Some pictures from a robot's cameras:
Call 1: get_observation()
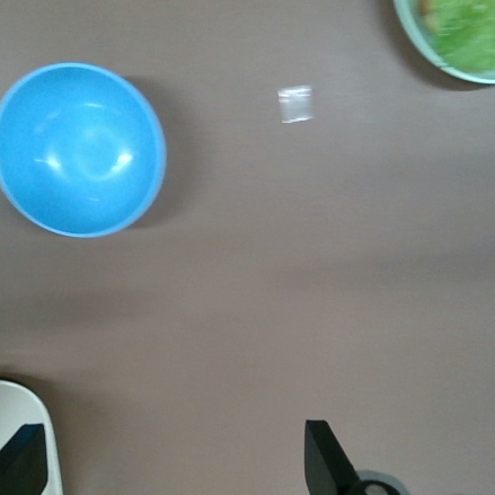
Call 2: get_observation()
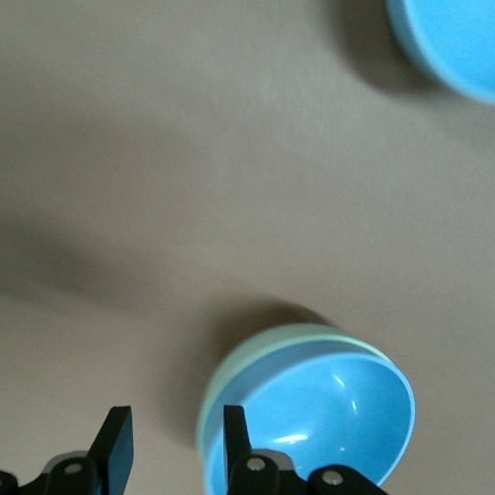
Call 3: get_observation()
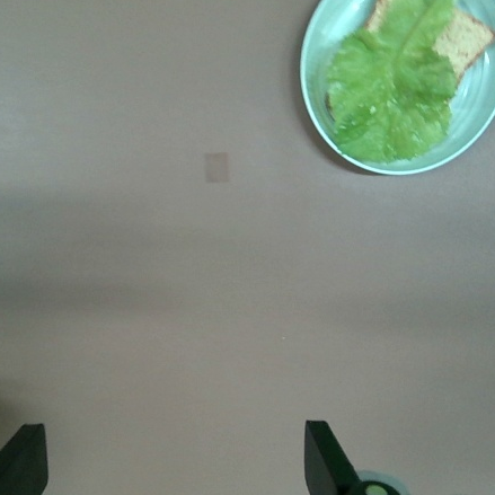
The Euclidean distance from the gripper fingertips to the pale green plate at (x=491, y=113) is 42.9 centimeters.
